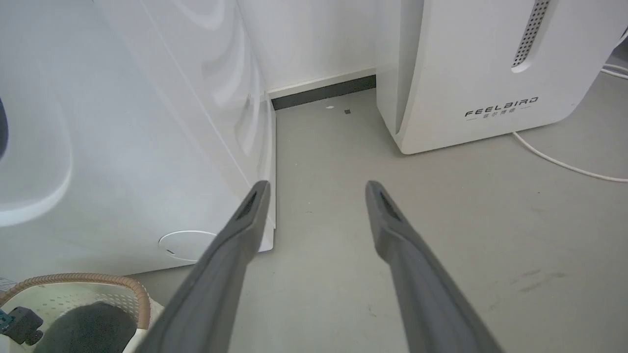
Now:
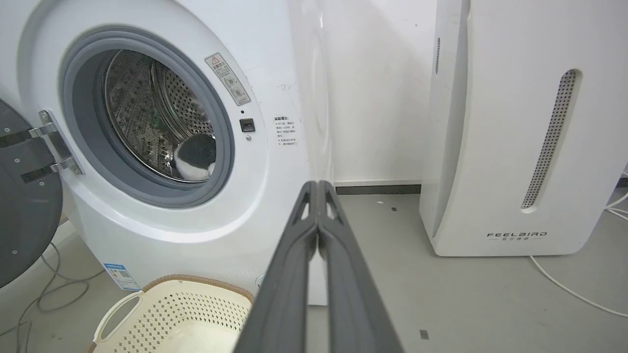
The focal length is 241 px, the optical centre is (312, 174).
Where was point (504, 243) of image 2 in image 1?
[484, 121]
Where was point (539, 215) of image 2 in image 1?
[533, 74]
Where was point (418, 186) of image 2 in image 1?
[372, 78]
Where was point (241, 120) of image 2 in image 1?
out of view
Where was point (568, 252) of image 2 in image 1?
[557, 119]
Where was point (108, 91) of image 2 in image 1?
out of view
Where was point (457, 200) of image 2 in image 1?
[426, 70]
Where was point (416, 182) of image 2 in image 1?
[370, 73]
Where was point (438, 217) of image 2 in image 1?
[401, 104]
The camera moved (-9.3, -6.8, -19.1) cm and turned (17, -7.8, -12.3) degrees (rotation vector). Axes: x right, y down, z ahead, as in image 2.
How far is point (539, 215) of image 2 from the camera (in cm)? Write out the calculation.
In image 1: (533, 74)
Lens distortion: too large to triangulate
Estimated depth: about 55.8 cm
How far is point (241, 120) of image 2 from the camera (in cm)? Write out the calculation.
In image 1: out of view, so can't triangulate
Estimated depth: about 39.4 cm
